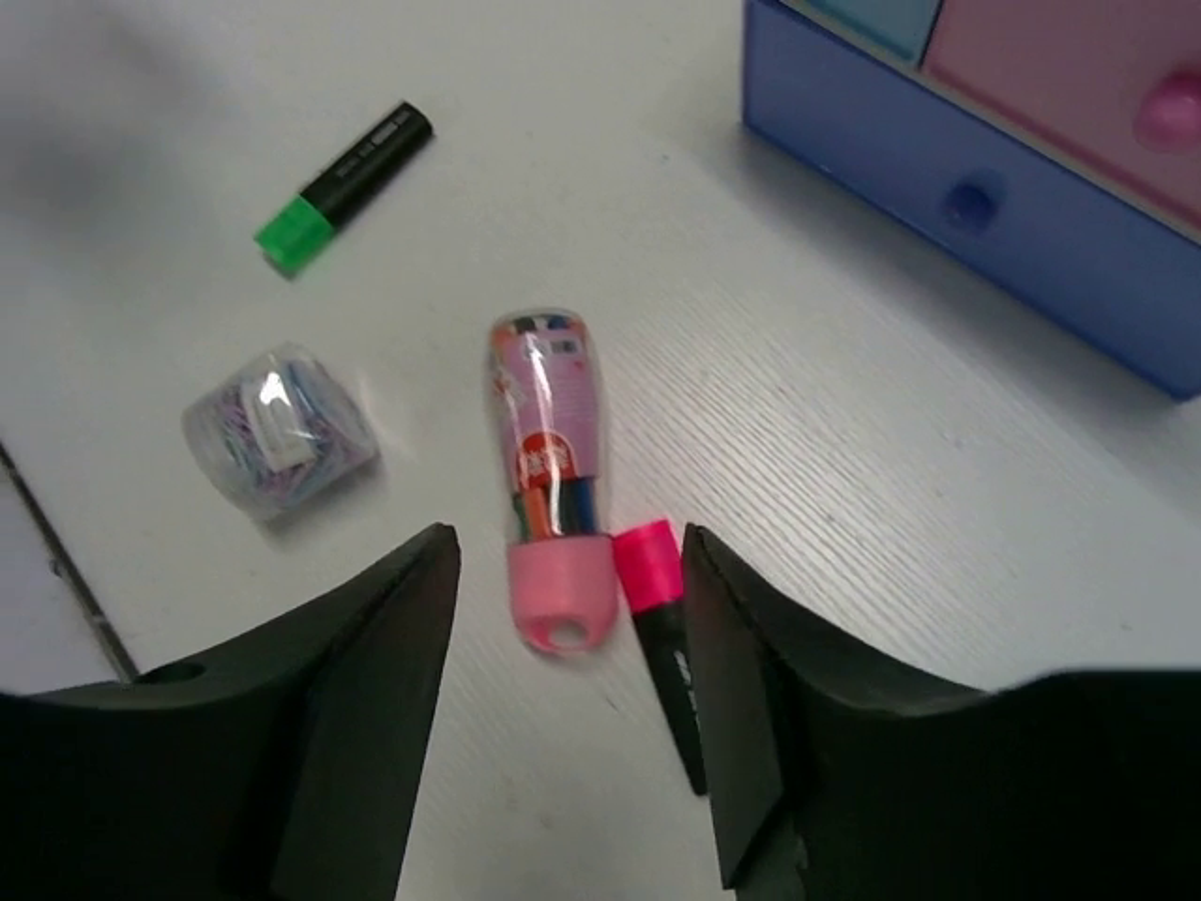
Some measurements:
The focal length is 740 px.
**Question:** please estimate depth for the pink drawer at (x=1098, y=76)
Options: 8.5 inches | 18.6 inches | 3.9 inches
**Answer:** 8.5 inches

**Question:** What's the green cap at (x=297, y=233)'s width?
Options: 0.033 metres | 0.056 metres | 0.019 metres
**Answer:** 0.033 metres

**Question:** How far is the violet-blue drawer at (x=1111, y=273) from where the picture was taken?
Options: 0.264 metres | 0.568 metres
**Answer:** 0.264 metres

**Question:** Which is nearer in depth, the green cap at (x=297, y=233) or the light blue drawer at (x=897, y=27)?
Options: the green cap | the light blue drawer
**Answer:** the light blue drawer

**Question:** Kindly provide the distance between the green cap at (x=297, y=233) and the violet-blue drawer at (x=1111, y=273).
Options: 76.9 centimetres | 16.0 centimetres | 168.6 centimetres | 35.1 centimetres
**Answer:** 35.1 centimetres

